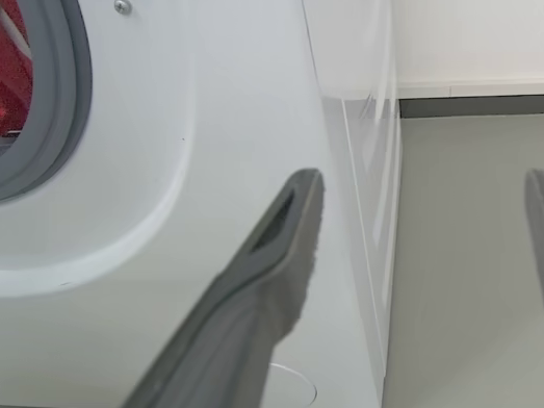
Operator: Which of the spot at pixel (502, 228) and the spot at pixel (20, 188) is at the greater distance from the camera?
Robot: the spot at pixel (502, 228)
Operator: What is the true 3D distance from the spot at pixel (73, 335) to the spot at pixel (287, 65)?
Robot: roughly 13.8 in
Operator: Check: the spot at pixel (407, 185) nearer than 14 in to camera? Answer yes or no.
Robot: no
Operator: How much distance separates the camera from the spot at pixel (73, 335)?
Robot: roughly 20.4 in
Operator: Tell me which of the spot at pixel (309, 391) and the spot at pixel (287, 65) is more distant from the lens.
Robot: the spot at pixel (309, 391)
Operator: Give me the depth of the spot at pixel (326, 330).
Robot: roughly 17.4 in
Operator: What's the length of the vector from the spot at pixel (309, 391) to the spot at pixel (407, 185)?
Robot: roughly 16.3 in
